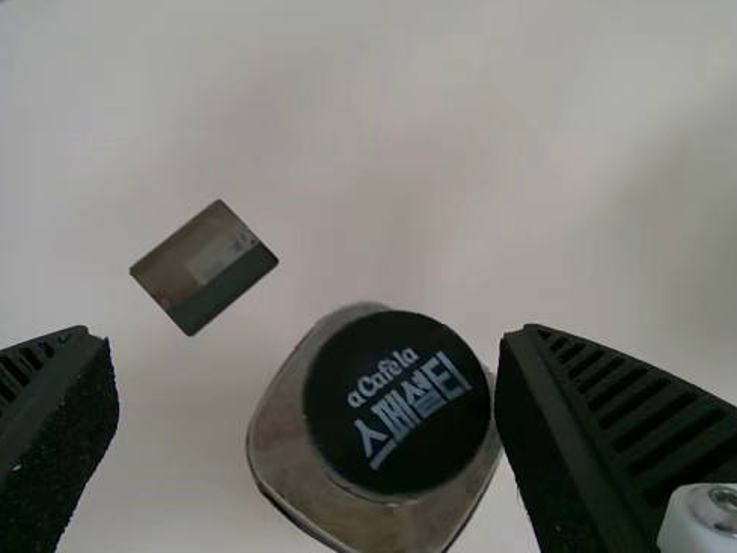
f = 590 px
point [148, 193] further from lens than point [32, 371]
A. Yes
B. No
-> A
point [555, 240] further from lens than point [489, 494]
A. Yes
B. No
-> A
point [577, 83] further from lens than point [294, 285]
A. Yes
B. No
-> A
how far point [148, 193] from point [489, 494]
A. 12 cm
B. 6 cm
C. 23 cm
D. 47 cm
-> C
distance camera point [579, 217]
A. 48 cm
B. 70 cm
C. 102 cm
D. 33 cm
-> D
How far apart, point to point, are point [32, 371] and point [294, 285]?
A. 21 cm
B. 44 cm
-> A
